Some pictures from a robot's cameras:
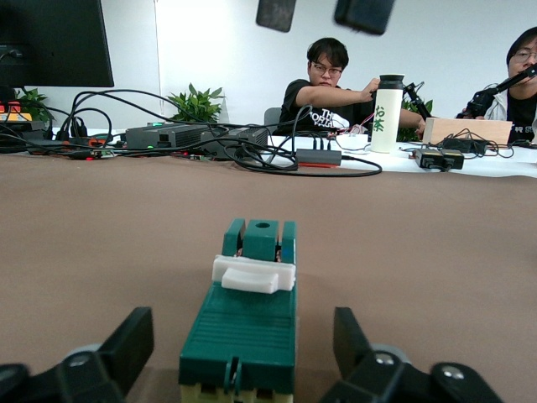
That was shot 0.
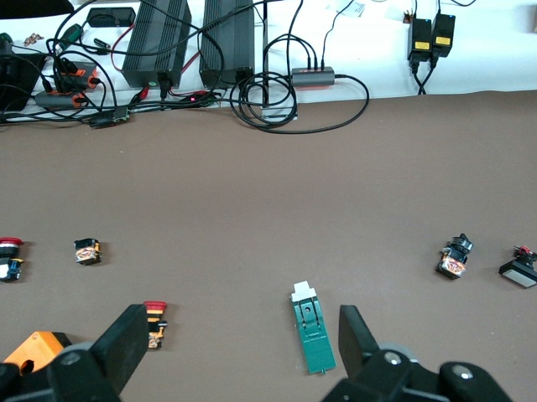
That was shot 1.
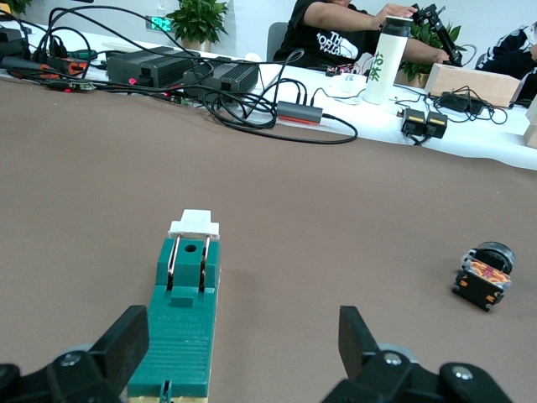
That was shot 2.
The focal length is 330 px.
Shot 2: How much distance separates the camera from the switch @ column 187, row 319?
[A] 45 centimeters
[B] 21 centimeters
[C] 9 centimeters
B
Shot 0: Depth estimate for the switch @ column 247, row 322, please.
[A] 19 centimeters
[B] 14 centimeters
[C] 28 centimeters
B
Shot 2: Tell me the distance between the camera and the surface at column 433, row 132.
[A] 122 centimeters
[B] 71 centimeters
B
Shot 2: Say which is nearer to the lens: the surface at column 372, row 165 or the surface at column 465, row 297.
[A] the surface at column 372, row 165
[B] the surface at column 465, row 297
B
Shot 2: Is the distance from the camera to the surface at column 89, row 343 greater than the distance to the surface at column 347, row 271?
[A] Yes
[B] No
B
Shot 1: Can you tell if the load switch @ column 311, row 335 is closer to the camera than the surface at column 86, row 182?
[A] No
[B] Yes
B
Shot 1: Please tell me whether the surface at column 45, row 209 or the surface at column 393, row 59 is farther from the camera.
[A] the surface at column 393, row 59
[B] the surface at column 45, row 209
A
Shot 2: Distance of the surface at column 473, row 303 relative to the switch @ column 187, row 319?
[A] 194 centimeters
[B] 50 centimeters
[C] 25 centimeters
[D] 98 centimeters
C
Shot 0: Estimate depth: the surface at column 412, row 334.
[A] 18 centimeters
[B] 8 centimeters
A
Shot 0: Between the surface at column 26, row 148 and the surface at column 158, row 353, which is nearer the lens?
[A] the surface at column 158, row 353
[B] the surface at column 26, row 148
A
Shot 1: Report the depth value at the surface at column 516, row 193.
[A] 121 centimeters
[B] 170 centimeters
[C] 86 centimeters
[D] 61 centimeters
D
